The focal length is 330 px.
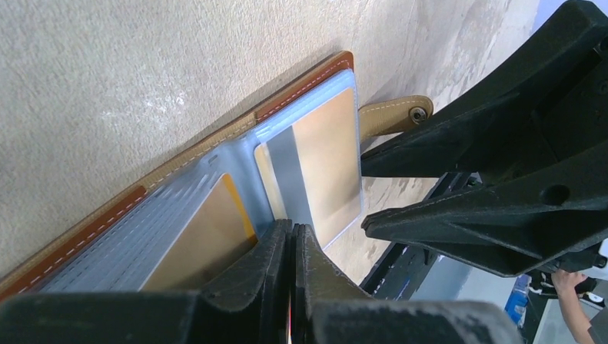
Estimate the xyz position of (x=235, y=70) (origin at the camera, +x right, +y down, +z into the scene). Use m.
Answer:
(-0.023, -0.034, 0.112)

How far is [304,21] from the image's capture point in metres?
0.129

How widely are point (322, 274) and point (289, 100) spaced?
0.227ft

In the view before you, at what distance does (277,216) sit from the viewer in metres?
0.142

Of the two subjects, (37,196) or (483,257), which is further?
(483,257)

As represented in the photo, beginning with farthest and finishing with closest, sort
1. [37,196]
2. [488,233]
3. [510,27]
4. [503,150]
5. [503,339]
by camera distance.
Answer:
[510,27]
[503,150]
[488,233]
[37,196]
[503,339]

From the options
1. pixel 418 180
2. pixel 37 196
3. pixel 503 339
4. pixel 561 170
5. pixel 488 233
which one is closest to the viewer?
pixel 503 339

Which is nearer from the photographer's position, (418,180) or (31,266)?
(31,266)

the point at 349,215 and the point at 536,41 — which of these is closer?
the point at 536,41

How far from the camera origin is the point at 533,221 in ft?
0.486

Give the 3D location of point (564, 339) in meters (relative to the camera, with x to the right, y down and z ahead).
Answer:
(2.156, 1.390, 2.647)

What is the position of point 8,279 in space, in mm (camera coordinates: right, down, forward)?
(-72, 26, 81)

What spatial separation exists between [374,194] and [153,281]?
177 millimetres

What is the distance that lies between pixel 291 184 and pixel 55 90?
0.281ft

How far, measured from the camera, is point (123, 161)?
9.4cm

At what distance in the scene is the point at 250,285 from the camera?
0.079 m

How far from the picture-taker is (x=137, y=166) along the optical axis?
0.097 m

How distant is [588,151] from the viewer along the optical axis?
4.63 inches

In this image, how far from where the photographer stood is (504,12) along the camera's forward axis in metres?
0.342

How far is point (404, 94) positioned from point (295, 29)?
11.9cm

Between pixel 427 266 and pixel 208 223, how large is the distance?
39.3cm

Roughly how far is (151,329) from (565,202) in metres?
0.142

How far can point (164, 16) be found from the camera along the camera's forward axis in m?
0.089
